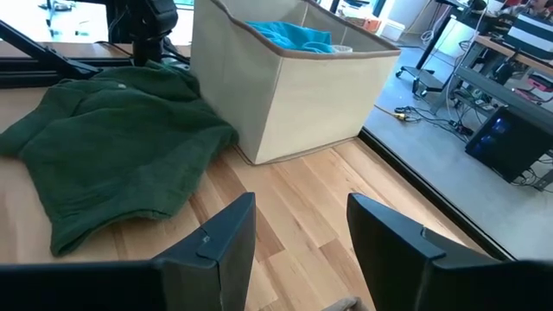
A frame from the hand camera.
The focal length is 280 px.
fingertips to the green garment at (122, 136), forward component along the tool axis only? Give it in meters. No need to be exact.
Answer: 0.31 m
Compute the lateral displacement of the green garment at (122, 136) from the center of the fingertips. Give it in meters. No need to be exact.
Answer: left 0.25 m
